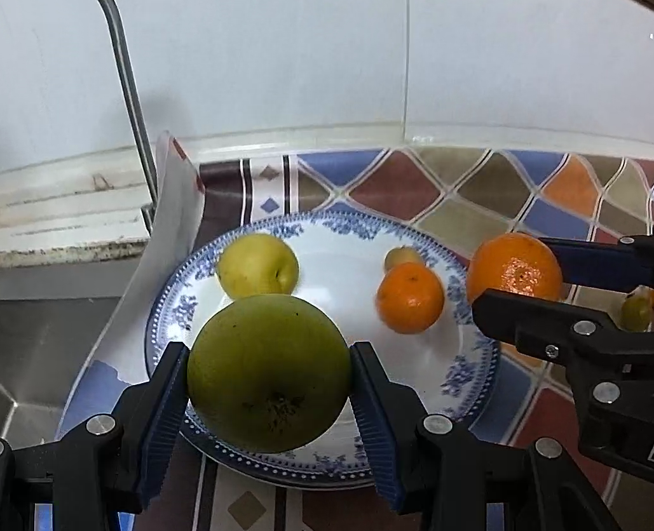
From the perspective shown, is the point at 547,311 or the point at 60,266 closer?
the point at 547,311

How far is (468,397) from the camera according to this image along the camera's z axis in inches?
7.48

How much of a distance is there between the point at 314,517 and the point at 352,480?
1.01 inches

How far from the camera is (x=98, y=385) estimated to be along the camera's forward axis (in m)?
0.188

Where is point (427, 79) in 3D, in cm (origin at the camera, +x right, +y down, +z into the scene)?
(9.9, -17.0, 32.8)

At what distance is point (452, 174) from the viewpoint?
1.176ft

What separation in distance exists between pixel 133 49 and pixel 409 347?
1.049 feet

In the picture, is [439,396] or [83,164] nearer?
[439,396]

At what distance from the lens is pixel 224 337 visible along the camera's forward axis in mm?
96

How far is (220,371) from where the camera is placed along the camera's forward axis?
92 millimetres

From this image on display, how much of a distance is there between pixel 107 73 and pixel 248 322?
0.310m

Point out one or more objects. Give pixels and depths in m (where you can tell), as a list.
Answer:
- yellow-green fruit [257,265]: 0.225 m
- big green fruit [269,372]: 0.094 m
- smaller yellowish fruit [402,257]
- white sheet [171,226]: 0.262 m
- small orange [410,297]: 0.220 m

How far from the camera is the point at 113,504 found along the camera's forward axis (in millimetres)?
56

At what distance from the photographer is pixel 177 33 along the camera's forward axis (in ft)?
0.882

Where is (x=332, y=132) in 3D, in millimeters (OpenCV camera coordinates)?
(7, -124, 351)

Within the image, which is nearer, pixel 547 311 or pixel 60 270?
pixel 547 311

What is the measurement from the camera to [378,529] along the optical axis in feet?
0.485

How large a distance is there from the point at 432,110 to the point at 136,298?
1.008ft
